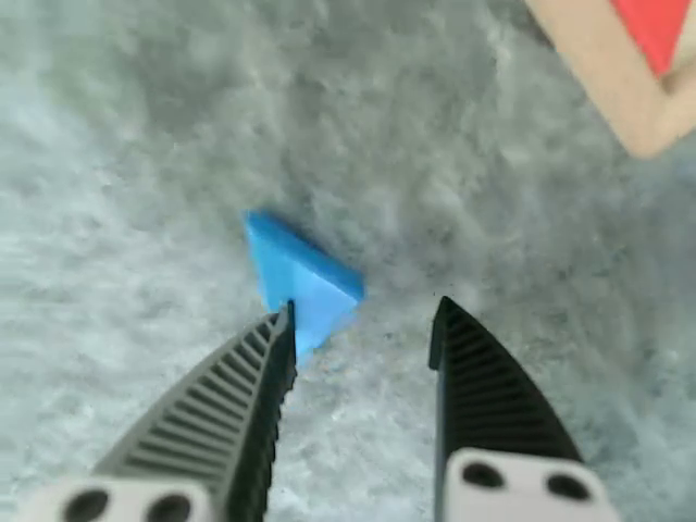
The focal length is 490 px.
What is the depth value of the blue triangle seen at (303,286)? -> 11.5 cm
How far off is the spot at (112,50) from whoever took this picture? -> 9.4 cm
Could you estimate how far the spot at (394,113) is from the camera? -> 10.3 cm
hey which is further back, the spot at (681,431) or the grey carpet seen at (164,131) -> The spot at (681,431)
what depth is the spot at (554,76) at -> 10.2 cm
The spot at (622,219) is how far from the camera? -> 11.9 cm
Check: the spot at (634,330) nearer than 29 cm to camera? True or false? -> True
